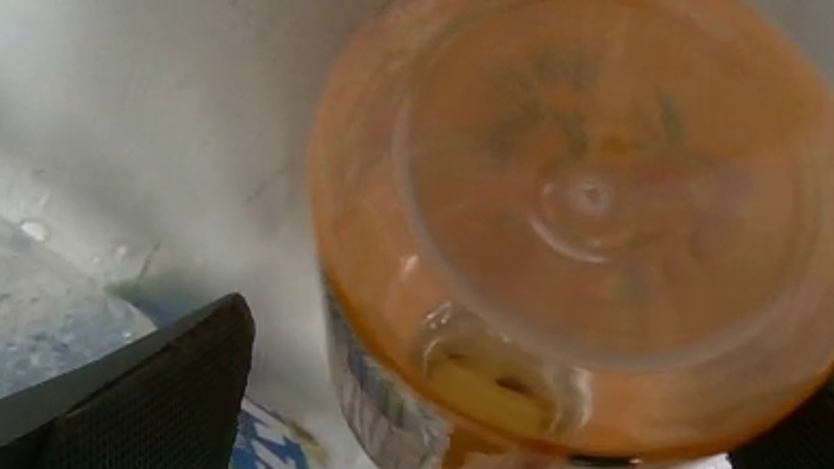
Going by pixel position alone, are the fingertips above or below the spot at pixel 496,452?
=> above
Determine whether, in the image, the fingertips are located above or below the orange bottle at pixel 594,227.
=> below
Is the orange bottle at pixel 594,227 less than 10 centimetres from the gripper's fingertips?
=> yes
